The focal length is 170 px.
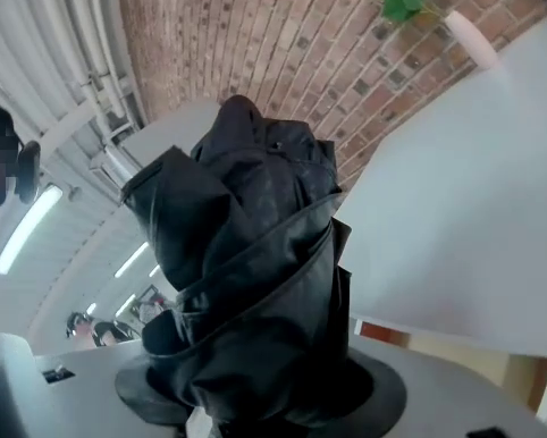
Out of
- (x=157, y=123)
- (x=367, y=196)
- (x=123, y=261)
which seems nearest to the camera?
(x=367, y=196)

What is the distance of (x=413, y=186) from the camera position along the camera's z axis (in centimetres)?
20.8

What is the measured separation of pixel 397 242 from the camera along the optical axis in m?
0.160

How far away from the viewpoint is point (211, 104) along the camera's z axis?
0.761 metres

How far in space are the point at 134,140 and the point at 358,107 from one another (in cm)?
84.3

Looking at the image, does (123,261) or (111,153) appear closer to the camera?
(111,153)

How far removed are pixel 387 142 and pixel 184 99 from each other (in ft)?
3.960

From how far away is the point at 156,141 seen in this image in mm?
589

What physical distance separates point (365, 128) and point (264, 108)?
1.443 feet

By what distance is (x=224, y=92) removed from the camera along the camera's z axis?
0.777m

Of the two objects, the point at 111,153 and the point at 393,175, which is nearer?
the point at 393,175

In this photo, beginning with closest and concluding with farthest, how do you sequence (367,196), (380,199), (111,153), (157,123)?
(380,199) < (367,196) < (111,153) < (157,123)

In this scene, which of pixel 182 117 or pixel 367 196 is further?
pixel 182 117

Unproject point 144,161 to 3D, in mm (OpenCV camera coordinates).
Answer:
(-481, -234, 546)

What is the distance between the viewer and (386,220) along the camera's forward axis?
0.208 metres

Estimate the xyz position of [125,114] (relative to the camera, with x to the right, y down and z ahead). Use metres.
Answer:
(-1.372, -1.070, 1.204)

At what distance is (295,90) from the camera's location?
0.593 meters

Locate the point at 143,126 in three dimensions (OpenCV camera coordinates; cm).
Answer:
(-149.4, -115.5, 162.2)

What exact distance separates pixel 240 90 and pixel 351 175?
2.098ft

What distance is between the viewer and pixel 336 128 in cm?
61.7

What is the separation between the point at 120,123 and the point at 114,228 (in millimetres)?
2144

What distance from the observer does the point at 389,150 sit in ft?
1.311

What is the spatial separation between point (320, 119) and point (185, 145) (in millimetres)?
540
